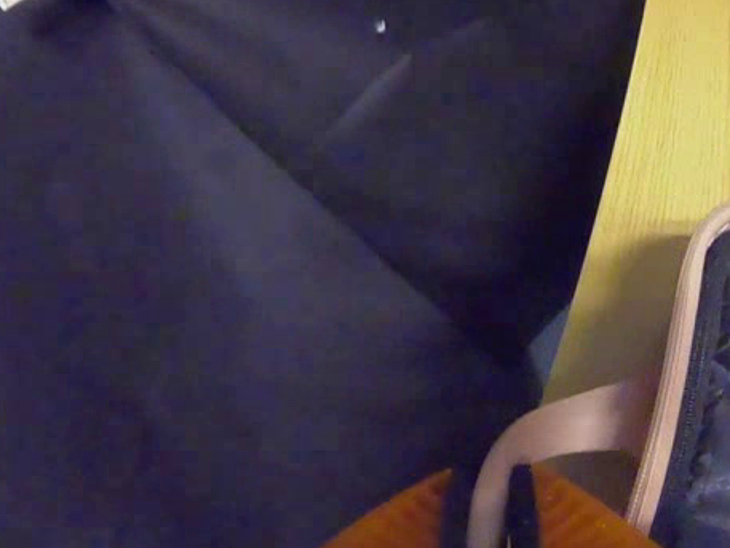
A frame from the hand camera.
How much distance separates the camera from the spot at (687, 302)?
13.8 cm
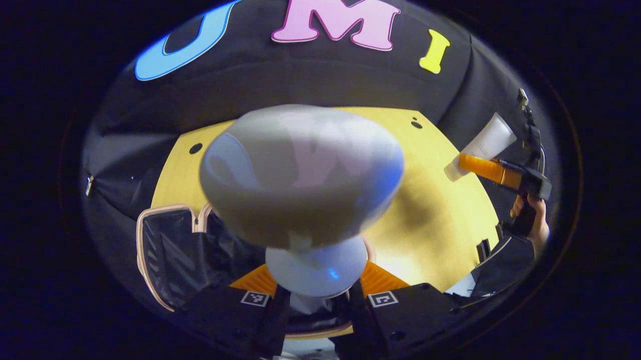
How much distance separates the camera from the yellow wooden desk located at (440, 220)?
33.6 cm
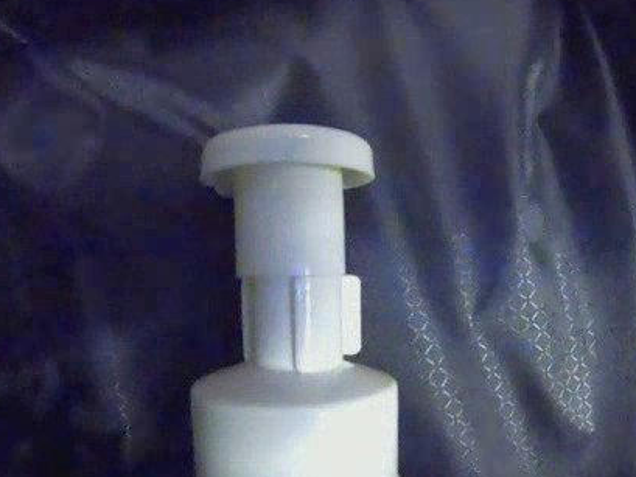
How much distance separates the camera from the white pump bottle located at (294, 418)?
8.0 cm
